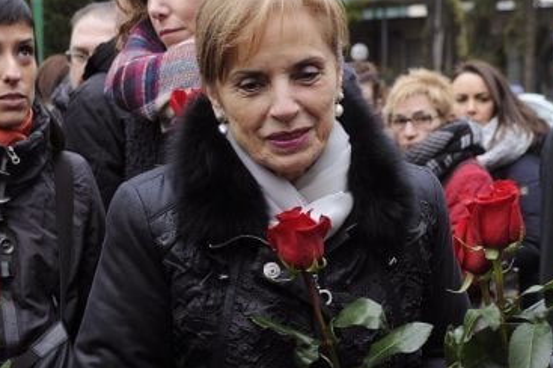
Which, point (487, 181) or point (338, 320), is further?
point (487, 181)

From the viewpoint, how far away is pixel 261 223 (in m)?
2.49

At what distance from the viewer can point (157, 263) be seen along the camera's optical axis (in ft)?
8.24

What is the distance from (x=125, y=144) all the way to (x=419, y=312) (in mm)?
1594

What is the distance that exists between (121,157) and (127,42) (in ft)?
1.36

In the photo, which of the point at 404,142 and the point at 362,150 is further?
the point at 404,142

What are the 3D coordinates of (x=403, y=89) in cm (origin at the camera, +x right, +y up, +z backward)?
(66, 49, -662)

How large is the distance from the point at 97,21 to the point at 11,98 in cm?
319

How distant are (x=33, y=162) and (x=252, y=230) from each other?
1177 millimetres

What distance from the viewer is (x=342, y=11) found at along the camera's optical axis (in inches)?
103

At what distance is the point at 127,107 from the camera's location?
368cm

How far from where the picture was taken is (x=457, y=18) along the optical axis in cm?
2835

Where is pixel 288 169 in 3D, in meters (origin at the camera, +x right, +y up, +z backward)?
(0.02, 0.03, -2.54)

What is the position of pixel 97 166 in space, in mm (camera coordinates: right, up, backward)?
(-564, 54, -4017)

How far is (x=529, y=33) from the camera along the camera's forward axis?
31071 mm

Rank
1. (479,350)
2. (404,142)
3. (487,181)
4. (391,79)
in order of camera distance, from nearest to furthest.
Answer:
1. (479,350)
2. (487,181)
3. (404,142)
4. (391,79)

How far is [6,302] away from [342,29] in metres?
1.24

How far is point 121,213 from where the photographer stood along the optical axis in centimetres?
256

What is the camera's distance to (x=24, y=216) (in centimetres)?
339

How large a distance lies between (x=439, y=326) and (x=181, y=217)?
64 cm

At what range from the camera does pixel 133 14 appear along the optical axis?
3.90m

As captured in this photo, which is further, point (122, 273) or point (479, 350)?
point (122, 273)

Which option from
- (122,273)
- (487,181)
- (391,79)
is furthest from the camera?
(391,79)
